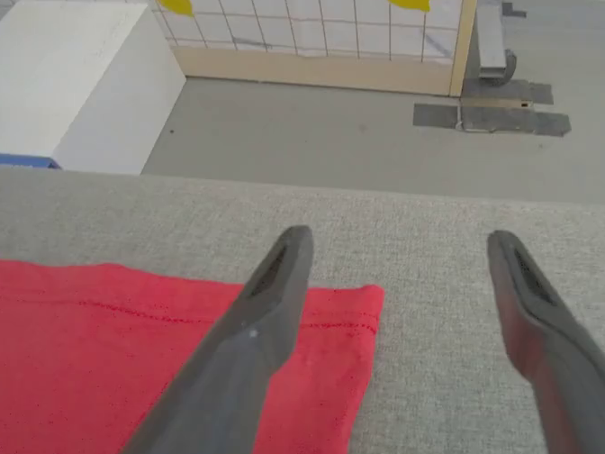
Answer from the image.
Of the spot at pixel (17,31) and the red white-sleeved jersey near (34,364), the more remote from the camera is the spot at pixel (17,31).
Measured point to point, the plain white block near (34,84) and the red white-sleeved jersey near (34,364) are 555 millimeters apart.
The depth of the plain white block near (34,84) is 626 millimeters.
Comparing how far the spot at pixel (468,379) and the spot at pixel (484,11) are from the camera, the nearer is the spot at pixel (468,379).
The distance between the lens and the spot at pixel (444,176) is 629 millimeters.
The depth of the spot at pixel (67,387) is 180 millimeters.
The distance from the camera to the spot at pixel (562,294) is 171 millimeters.
